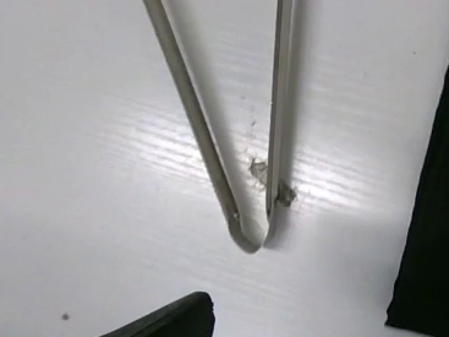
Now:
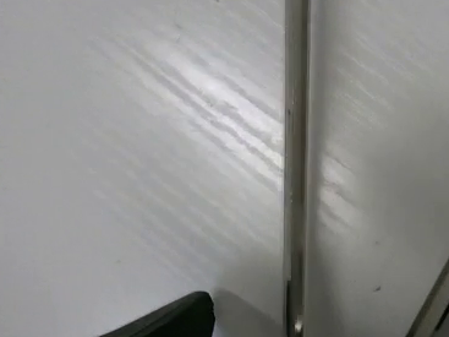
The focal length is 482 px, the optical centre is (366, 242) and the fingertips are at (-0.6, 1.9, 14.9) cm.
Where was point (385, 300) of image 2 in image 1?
[260, 128]
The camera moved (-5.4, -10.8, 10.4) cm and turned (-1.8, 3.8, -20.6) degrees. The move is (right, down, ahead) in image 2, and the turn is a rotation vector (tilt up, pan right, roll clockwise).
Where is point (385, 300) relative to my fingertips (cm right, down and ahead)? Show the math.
Same point in image 1: (260, 128)
Lens distortion: small
With the camera's turn undone = (260, 128) rotated by (1.8, -3.8, 20.6) degrees = (277, 74)
Parallax in y = 74 - 300 = -226 px
Pixels from centre = 74 - 242 = -168 px
Depth = (focal length * move down - pixels from centre * move ahead) / parallax = (482 * (-10.8) - (-168) * 10.4) / (-226) = (-5205.6 - (-1747.2)) / (-226) = -3458.4 / (-226) = 15.3 cm
Right of the camera = (x - centre x) * depth / focal length = (385 - 366) * 15.3 / 482 = 0.6 cm
Down from the camera = (y - centre y) * depth / focal length = (300 - 242) * 15.3 / 482 = 1.8 cm
From the fingertips = (right, down, depth) - fingertips = (0.6, 1.8, 15.3) - (-0.6, 1.9, 14.9) = (1.2, -0.1, 0.4) cm
Would closing now pinch that exact spot? yes
